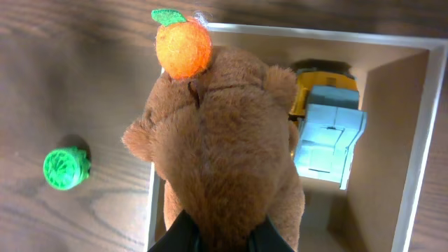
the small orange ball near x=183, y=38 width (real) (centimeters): 2.0
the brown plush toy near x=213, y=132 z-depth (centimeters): 7.1
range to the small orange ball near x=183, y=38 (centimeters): 7.6
